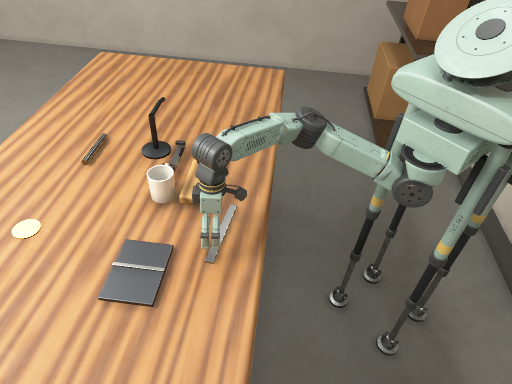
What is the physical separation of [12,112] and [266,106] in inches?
96.45

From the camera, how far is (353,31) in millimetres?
3616

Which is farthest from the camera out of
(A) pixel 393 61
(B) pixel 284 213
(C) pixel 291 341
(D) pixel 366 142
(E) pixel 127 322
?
(A) pixel 393 61

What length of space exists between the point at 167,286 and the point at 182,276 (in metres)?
0.044

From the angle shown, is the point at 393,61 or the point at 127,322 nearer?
the point at 127,322

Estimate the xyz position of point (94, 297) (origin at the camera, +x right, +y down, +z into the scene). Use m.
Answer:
(-0.376, 0.246, 0.873)

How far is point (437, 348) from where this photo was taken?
1.722m

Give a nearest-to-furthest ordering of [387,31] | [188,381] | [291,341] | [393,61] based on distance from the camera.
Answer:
[188,381]
[291,341]
[393,61]
[387,31]

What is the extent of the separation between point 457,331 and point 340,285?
57.5 cm

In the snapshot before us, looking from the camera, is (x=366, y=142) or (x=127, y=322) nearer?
(x=127, y=322)

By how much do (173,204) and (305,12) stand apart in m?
3.073

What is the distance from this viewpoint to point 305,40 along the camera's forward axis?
12.207 ft

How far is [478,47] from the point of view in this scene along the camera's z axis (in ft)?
2.823

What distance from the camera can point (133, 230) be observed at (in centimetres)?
103.2

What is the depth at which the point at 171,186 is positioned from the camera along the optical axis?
3.577 feet

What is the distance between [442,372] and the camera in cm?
164.1

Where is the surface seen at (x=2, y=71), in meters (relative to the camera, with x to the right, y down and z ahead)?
(-2.364, -1.124, 3.499)

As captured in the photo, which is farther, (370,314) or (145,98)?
(370,314)

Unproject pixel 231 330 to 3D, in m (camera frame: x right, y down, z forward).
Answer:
(-0.054, 0.307, 0.832)

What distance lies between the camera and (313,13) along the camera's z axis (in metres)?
3.548

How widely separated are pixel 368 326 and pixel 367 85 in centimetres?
262.8

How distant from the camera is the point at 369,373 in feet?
5.316

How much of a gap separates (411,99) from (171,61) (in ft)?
4.100
